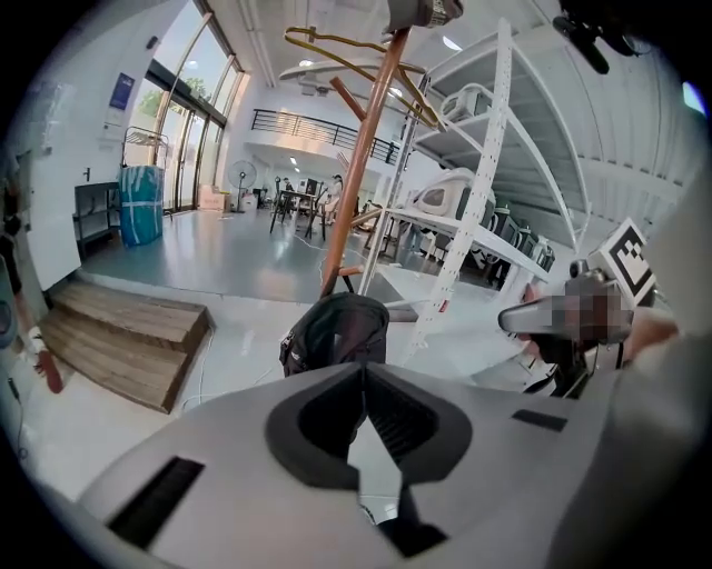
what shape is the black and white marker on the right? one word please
square

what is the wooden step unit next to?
it's next to the edge of the raised grey floor.

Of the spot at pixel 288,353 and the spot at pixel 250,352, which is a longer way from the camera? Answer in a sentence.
Of the pair the spot at pixel 288,353 and the spot at pixel 250,352, the one farther out is the spot at pixel 250,352.

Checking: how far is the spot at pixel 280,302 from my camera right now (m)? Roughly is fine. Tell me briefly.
The spot at pixel 280,302 sits 1.07 m from the camera.

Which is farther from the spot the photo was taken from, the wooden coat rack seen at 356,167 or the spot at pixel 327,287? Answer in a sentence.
Of the wooden coat rack seen at 356,167 and the spot at pixel 327,287, the one farther from the camera is the spot at pixel 327,287.

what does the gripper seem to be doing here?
reaching toward the black bag

